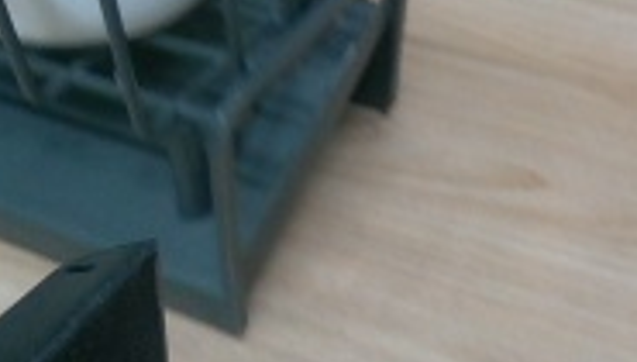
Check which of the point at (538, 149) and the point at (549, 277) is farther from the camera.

the point at (538, 149)

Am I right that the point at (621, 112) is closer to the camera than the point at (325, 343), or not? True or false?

false

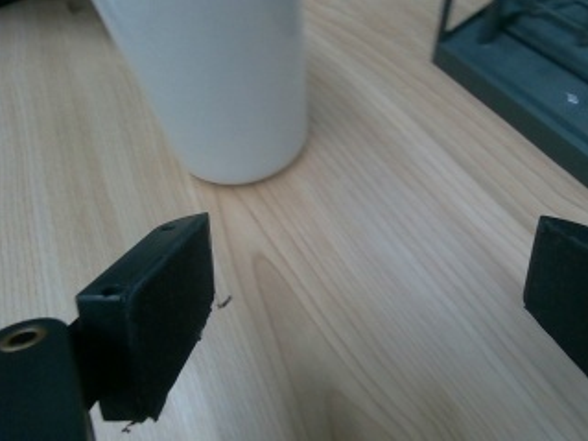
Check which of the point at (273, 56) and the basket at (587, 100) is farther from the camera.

the basket at (587, 100)

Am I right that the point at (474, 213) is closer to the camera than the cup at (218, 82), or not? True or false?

false

